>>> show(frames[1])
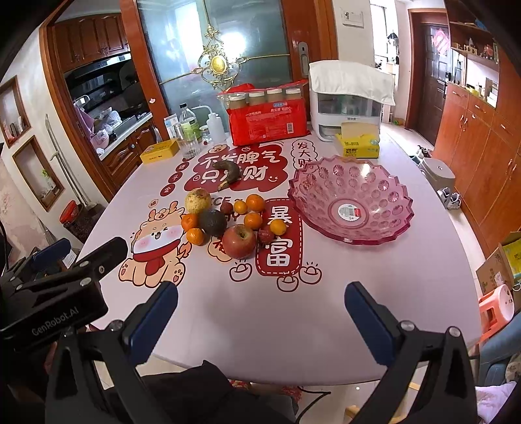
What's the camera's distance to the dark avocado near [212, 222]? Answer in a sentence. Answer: From where the picture was taken, the dark avocado near [212, 222] is about 41.0 cm away.
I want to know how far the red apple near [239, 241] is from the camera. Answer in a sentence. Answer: Along the camera's viewing axis, the red apple near [239, 241] is 36.2 cm out.
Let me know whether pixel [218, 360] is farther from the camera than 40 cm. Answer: No
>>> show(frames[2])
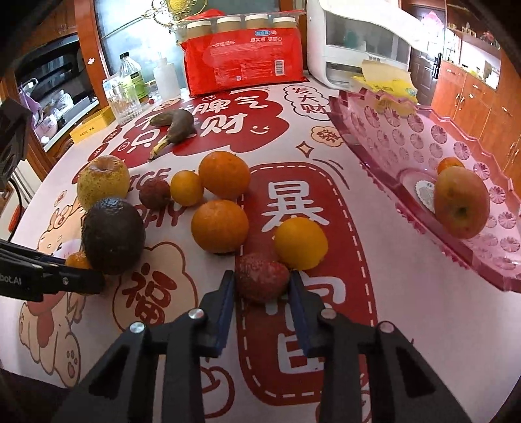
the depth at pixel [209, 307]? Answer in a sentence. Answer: The range from the camera to pixel [209, 307] is 8.3 cm.
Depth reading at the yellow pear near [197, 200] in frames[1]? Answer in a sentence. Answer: From the lens, the yellow pear near [197, 200] in frames[1] is about 45.7 cm away.
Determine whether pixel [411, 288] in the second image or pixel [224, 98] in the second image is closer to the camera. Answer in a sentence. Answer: Of pixel [411, 288] in the second image and pixel [224, 98] in the second image, the lower depth value goes to pixel [411, 288] in the second image.
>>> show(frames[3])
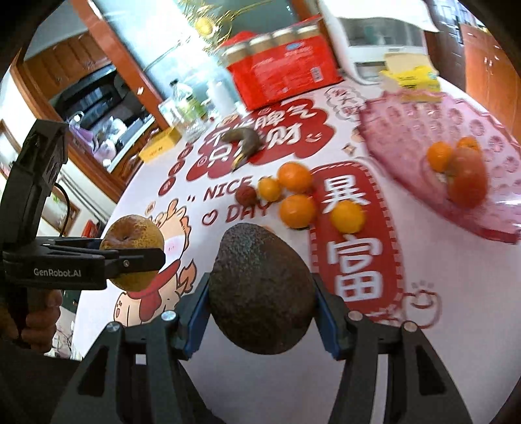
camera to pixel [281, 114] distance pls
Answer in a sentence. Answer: Relative to the camera, pixel [281, 114] sits at a depth of 41.9 cm.
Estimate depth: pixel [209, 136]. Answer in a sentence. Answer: The depth of pixel [209, 136] is 50.3 cm.
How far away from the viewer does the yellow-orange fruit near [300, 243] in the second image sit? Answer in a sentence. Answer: From where the picture was taken, the yellow-orange fruit near [300, 243] in the second image is about 11.7 cm away.
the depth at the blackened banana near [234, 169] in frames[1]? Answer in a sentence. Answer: In camera coordinates, the blackened banana near [234, 169] in frames[1] has a depth of 56.5 cm.
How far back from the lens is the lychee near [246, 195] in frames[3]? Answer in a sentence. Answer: The camera sees the lychee near [246, 195] in frames[3] at a depth of 26.4 cm.
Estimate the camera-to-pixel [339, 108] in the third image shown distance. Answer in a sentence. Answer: The camera is separated from pixel [339, 108] in the third image shown by 34.7 cm.
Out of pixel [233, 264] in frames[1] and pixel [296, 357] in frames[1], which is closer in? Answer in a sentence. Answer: Of pixel [233, 264] in frames[1] and pixel [296, 357] in frames[1], the shallower in depth is pixel [296, 357] in frames[1].
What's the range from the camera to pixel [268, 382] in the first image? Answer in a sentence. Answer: The range from the camera to pixel [268, 382] in the first image is 23.7 cm.
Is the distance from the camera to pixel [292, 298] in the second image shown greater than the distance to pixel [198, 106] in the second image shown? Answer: No
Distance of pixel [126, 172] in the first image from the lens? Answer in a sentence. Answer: The depth of pixel [126, 172] in the first image is 143.1 cm.
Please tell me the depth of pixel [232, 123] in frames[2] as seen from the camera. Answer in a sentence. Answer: Pixel [232, 123] in frames[2] is at a depth of 27.2 cm.
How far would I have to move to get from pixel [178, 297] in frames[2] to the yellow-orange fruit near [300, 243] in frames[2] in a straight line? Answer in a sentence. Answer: The distance of pixel [178, 297] in frames[2] from the yellow-orange fruit near [300, 243] in frames[2] is about 9.2 cm.
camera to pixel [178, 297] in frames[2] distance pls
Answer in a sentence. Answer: The z-distance from the camera to pixel [178, 297] in frames[2] is 12.6 cm.
